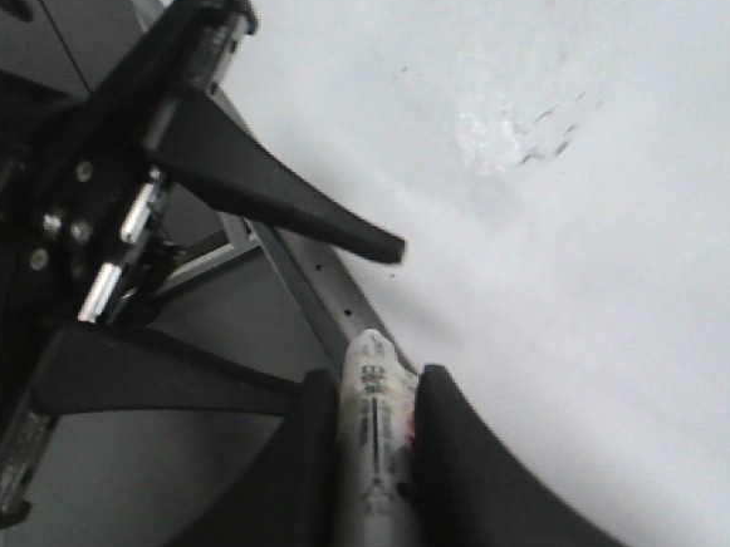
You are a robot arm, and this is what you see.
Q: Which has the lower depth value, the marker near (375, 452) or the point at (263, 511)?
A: The point at (263, 511)
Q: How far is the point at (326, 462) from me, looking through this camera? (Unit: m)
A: 0.086 m
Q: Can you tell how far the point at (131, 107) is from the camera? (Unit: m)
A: 0.178 m
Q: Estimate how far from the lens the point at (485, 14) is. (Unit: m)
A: 0.254 m
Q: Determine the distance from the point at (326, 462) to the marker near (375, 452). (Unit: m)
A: 0.013 m
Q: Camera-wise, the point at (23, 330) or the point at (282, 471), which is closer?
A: The point at (282, 471)
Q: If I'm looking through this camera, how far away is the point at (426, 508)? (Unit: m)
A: 0.091 m
